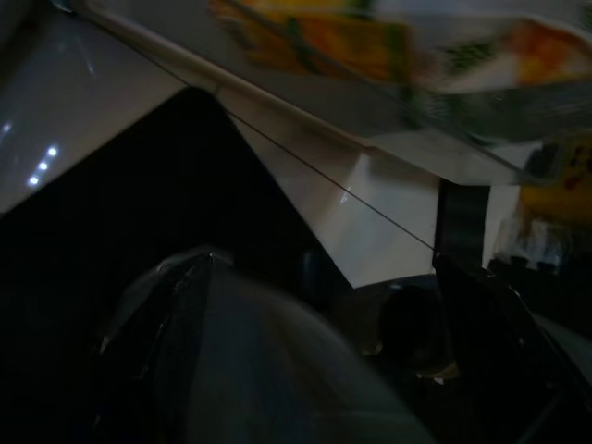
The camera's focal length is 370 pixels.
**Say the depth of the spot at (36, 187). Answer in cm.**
49.9 centimeters.

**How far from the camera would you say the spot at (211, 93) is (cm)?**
59.4 centimeters.

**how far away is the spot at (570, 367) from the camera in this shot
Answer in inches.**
2.6 inches.

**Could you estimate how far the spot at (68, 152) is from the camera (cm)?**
51.3 centimeters.

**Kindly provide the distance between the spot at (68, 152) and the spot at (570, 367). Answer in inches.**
23.3 inches.

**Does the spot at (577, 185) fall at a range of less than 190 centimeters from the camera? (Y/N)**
Y.

